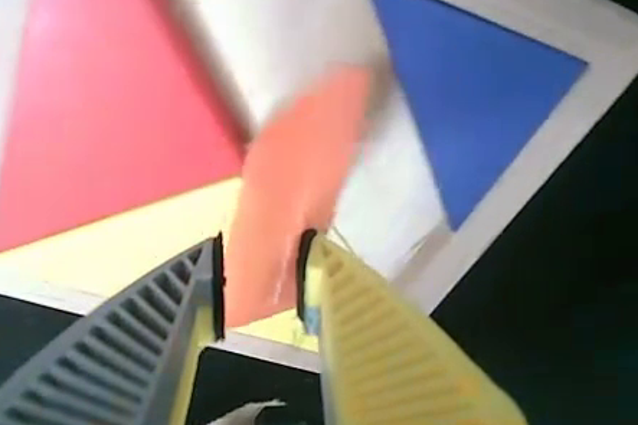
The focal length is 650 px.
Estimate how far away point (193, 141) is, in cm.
14.6
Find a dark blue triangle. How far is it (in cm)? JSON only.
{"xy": [481, 85], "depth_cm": 13.4}
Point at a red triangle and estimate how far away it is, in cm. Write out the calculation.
Position in the image: (120, 123)
Edge pixels: (23, 49), (208, 83)
Span in pixels = √((208 - 23)² + (83 - 49)²) = 188 px
Actual span ≈ 3.8 cm
Depth = focal length · actual span / span in pixels = 650 · 3.8 / 188 = 13.1 cm
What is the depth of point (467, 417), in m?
0.081
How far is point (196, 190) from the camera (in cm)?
15.6
